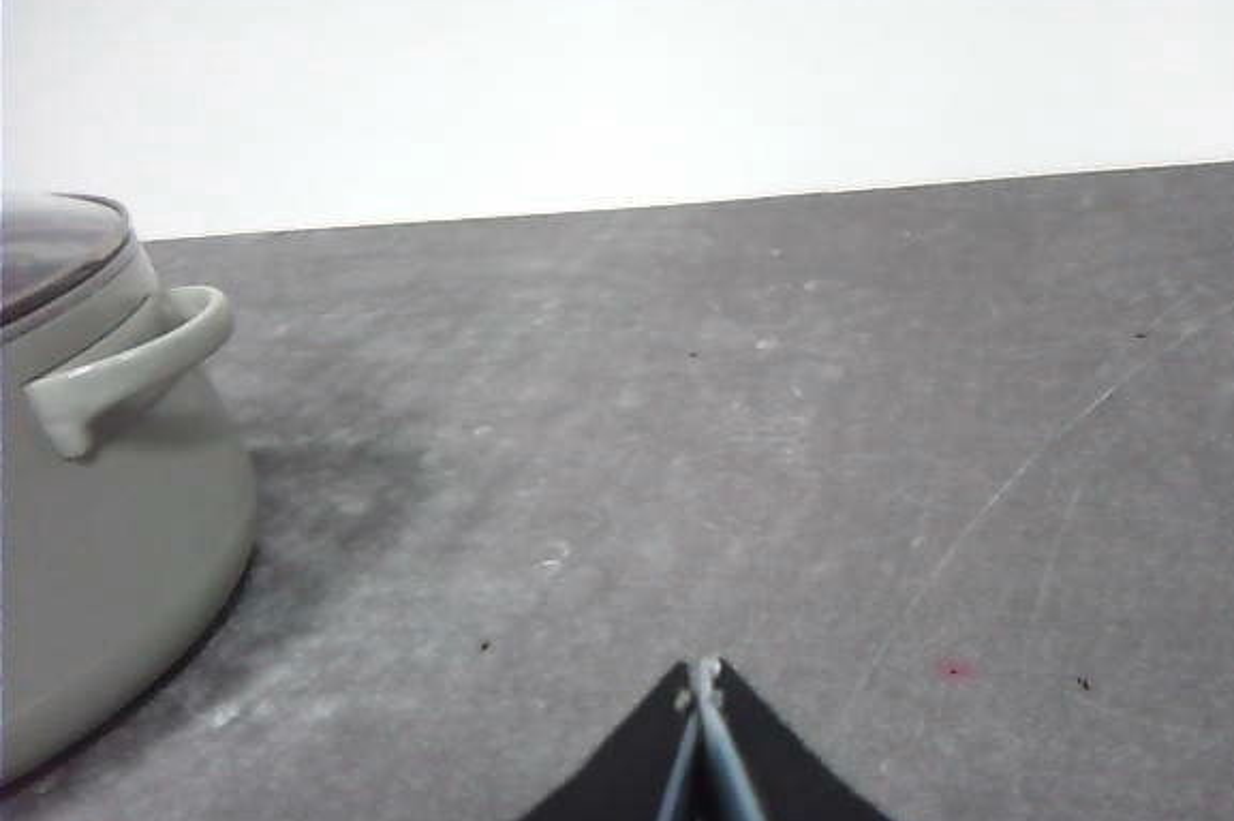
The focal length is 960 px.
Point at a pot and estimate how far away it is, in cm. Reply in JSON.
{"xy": [131, 492], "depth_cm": 29.8}
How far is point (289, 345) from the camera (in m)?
0.610
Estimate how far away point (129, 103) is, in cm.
82.9
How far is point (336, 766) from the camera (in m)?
0.298
